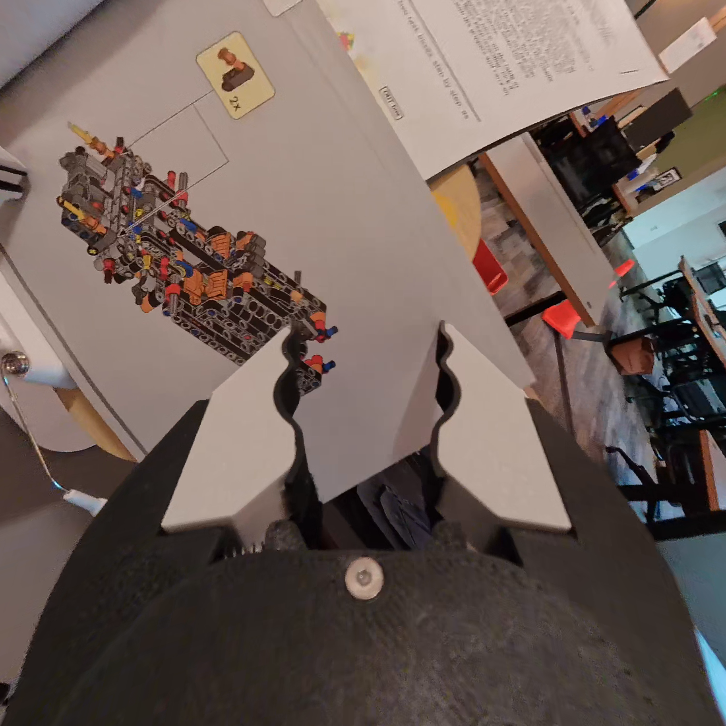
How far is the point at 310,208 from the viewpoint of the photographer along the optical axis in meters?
0.146

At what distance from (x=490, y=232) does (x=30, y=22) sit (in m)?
3.099

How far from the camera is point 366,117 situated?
5.58 inches

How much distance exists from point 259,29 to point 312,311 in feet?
0.413

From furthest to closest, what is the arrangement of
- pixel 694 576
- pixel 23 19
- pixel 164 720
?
pixel 694 576, pixel 23 19, pixel 164 720

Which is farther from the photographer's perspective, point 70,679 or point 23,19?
point 23,19

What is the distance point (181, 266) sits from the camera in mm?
150

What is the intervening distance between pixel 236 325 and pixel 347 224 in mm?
71

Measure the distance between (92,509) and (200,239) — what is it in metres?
0.157

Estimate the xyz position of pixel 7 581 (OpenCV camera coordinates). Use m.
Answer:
(-0.256, 0.157, 0.240)

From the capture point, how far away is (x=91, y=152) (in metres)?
0.146

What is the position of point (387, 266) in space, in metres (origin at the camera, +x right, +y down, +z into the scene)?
(0.012, -0.046, 0.148)

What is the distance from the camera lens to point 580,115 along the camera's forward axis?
2.736 m

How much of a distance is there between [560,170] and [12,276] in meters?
3.521

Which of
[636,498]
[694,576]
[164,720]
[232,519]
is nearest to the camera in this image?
[164,720]

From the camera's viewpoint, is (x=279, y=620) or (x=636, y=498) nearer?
(x=279, y=620)

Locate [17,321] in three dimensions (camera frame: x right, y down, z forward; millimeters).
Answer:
(-160, -20, 151)

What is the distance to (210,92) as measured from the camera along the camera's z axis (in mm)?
142

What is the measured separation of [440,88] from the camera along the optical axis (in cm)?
14.8

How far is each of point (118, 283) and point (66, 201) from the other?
43 mm

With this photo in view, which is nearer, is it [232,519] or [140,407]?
[232,519]

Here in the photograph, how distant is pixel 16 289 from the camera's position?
0.505 feet

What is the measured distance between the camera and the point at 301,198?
14.5 centimetres
